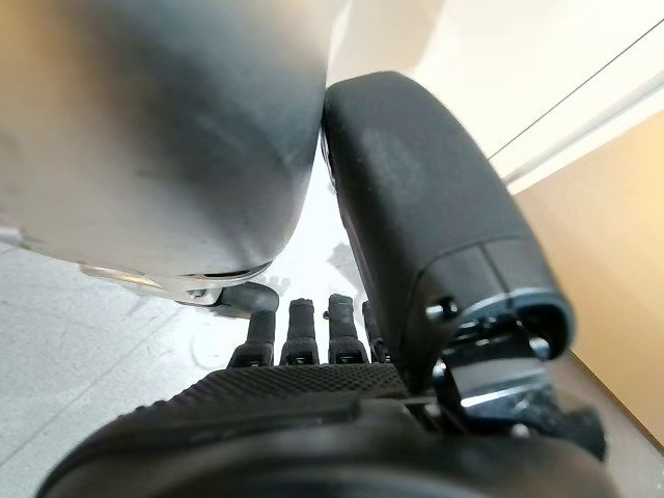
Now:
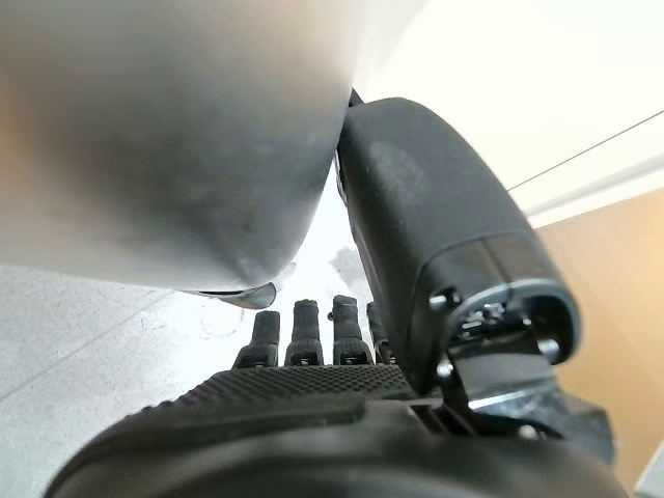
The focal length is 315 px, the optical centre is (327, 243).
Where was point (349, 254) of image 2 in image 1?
[345, 250]
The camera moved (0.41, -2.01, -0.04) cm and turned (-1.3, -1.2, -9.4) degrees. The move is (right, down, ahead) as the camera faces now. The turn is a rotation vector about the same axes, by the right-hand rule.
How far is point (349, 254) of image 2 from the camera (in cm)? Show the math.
In image 1: (345, 250)
Lens distortion: small
With the camera's turn undone = (345, 250) rotated by (1.3, 1.2, 9.4) degrees = (351, 246)
Parallax in y = 246 − 254 = -8 px, too small to triangulate
Depth by eye ≈ 70.6 cm
